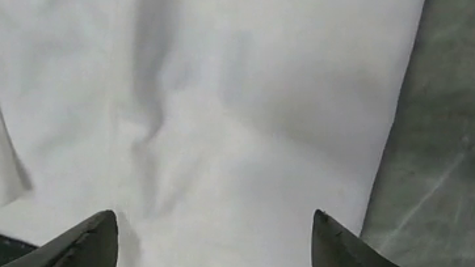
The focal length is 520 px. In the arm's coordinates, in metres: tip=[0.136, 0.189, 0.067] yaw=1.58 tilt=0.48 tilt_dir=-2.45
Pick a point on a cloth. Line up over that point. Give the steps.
Cloth: at (53, 37)
Spot straight below the gripper: (266, 139)
Offset right in the image ≈ -0.089 m
Offset up in the image ≈ 0.033 m
Image right, in the arm's axes = (cos(yaw), sin(yaw)) = (cos(1.58), sin(1.58)) = (-0.009, 1.000)
Image up, in the arm's axes = (-sin(yaw), cos(yaw)) = (-1.000, -0.009)
Move = offset right × image right + offset up × image up = -0.089 × (-0.009, 1.000) + 0.033 × (-1.000, -0.009) = (-0.032, -0.089) m
Target = tip + move = (0.136, 0.189) + (-0.032, -0.089) = (0.104, 0.100) m
Distance to move = √((-0.032)² + (-0.089)²) = 0.095 m
Lined up before the move (within 0.02 m)? 0.095 ≥ 0.02, so no
